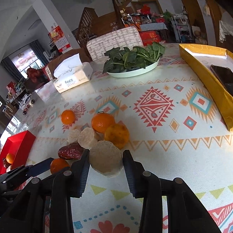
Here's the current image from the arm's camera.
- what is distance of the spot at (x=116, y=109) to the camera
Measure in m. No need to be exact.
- 0.21 m
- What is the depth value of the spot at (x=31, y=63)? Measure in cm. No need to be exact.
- 440 cm
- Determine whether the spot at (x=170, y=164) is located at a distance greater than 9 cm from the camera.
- Yes
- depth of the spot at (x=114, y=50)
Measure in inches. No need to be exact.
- 12 in
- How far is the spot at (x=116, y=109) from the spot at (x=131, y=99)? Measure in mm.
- 36 mm
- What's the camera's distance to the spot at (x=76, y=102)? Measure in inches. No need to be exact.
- 11 in
